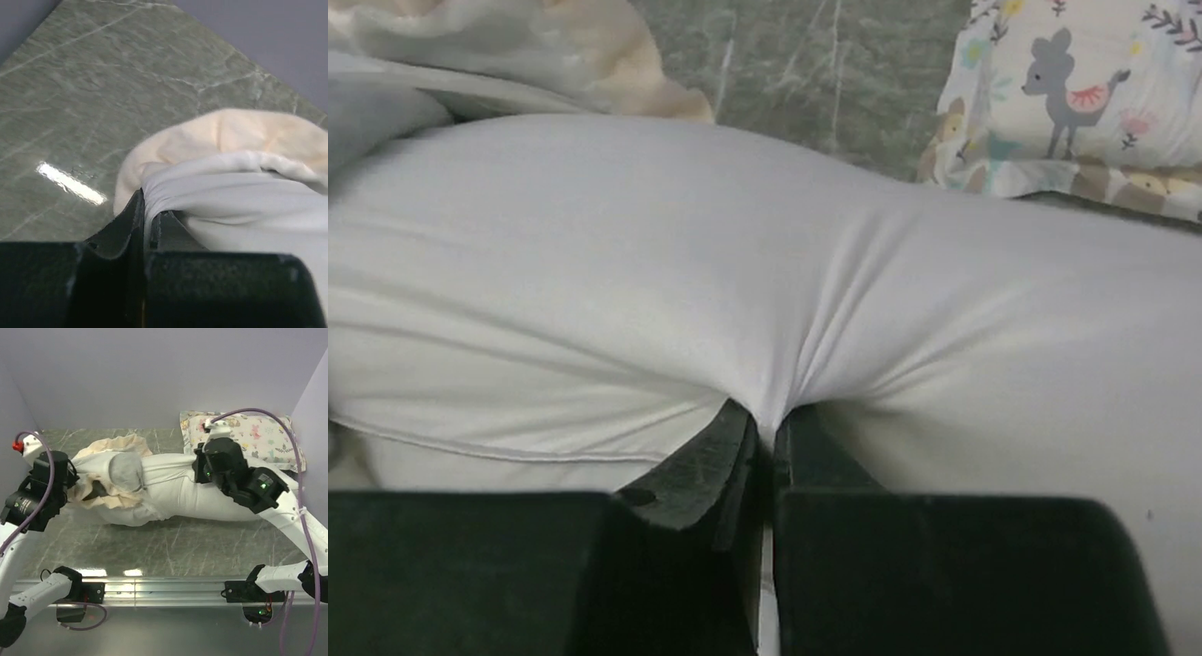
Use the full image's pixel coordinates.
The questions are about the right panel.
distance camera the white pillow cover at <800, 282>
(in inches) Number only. 6.0
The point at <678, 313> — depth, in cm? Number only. 15.4
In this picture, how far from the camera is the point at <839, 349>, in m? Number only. 0.143
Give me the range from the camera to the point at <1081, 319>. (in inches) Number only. 5.9
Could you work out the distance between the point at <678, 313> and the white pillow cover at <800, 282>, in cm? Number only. 3.2
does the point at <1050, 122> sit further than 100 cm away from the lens No
